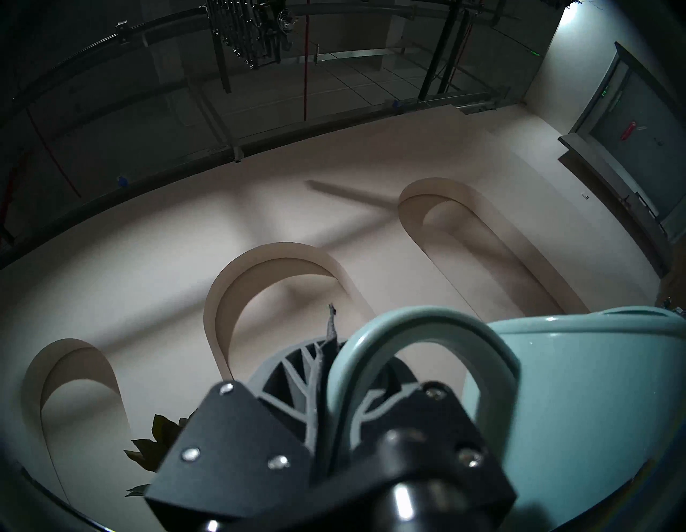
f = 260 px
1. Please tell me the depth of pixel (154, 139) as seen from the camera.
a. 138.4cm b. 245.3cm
b
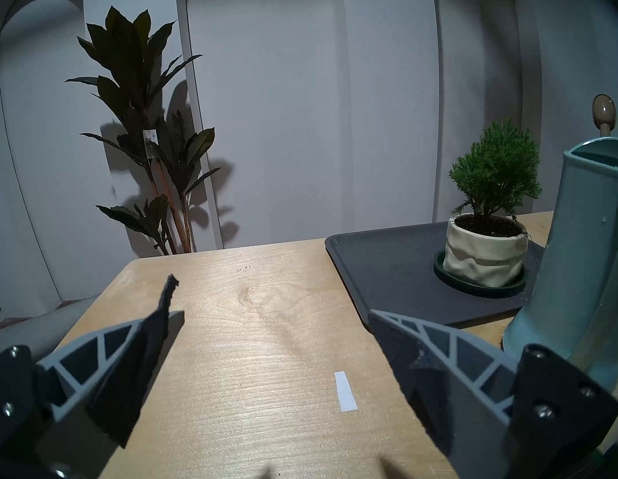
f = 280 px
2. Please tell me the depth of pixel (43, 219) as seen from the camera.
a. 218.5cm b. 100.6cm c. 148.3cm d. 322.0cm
c
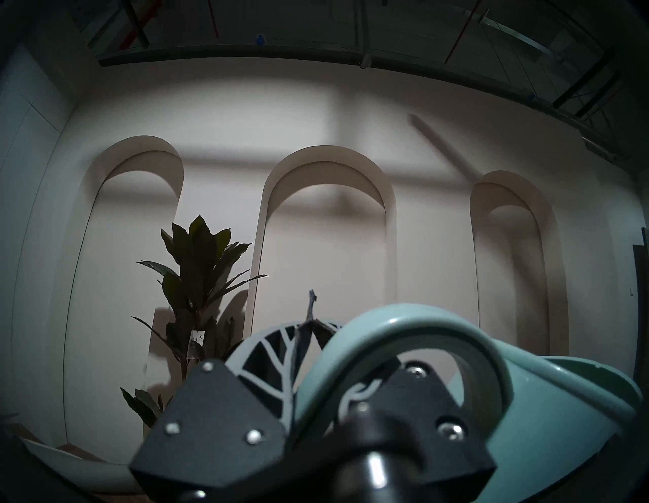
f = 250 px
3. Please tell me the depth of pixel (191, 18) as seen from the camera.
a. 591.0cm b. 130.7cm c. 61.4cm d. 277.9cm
d
